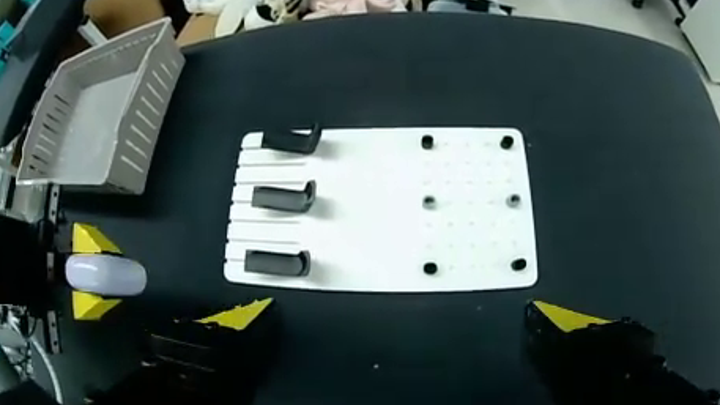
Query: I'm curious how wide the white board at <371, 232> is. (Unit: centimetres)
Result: 16 centimetres
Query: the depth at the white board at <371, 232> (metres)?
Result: 0.30 metres
